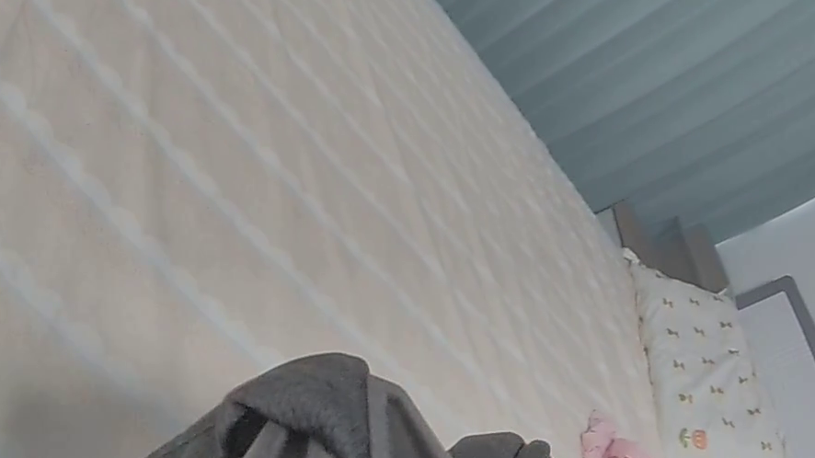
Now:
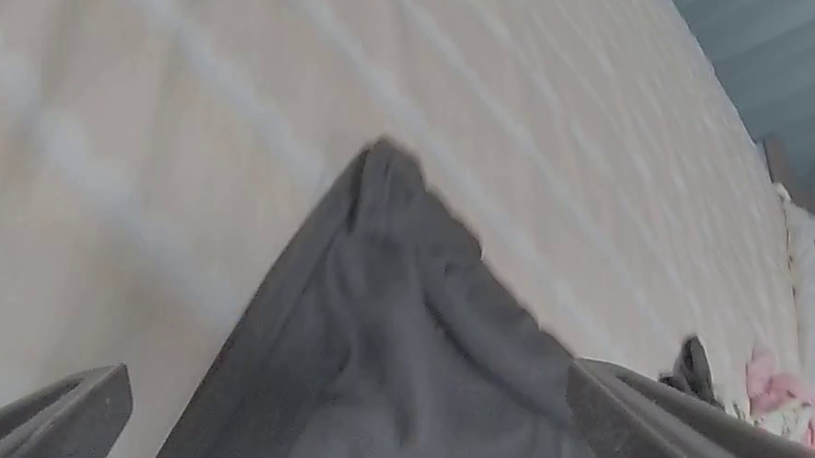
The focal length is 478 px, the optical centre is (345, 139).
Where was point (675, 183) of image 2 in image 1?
[479, 274]
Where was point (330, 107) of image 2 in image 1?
[70, 252]
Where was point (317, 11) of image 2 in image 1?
[68, 164]
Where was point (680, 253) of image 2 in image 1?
[480, 342]
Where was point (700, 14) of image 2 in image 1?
[540, 97]
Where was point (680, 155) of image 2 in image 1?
[489, 246]
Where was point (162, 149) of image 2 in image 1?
out of view
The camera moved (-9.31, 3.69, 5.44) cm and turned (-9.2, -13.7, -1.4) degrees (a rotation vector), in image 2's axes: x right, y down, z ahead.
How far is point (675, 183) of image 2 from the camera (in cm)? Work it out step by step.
Match in image 1: (479, 274)
Lens distortion: too large to triangulate
Depth ≈ 52.6 cm
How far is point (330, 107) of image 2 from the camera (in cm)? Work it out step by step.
Match in image 1: (70, 252)
Lens distortion: too large to triangulate
Depth ≈ 24.8 cm
